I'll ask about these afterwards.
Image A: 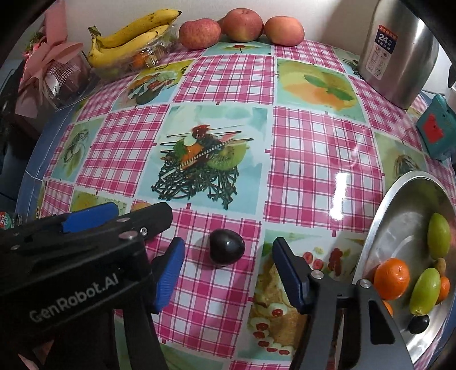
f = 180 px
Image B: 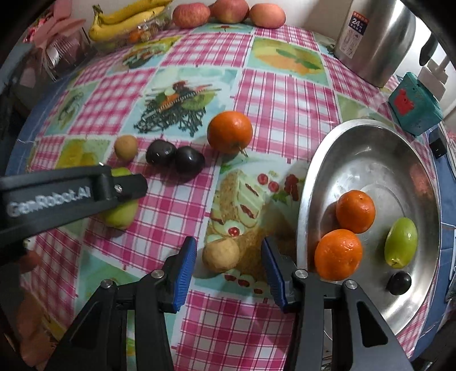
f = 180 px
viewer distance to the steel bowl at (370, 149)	138 mm.
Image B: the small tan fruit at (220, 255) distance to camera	110 mm.
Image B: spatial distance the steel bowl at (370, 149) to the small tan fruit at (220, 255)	187 mm.
